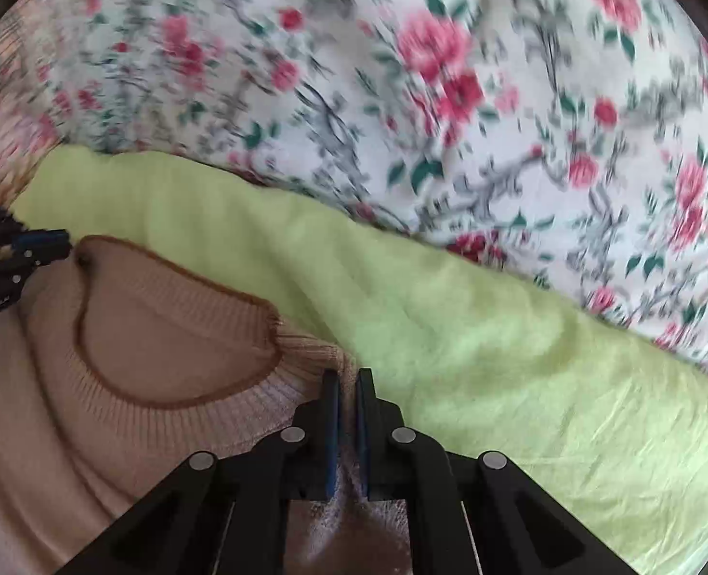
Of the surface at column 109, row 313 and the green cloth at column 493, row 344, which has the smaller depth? the green cloth at column 493, row 344
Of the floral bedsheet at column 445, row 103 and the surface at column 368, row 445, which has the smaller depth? the surface at column 368, row 445
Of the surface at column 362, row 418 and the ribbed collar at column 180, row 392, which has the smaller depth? the surface at column 362, row 418
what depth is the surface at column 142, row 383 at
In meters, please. 0.115 m
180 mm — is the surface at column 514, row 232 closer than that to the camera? yes
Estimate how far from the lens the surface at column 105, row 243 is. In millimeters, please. 148 mm
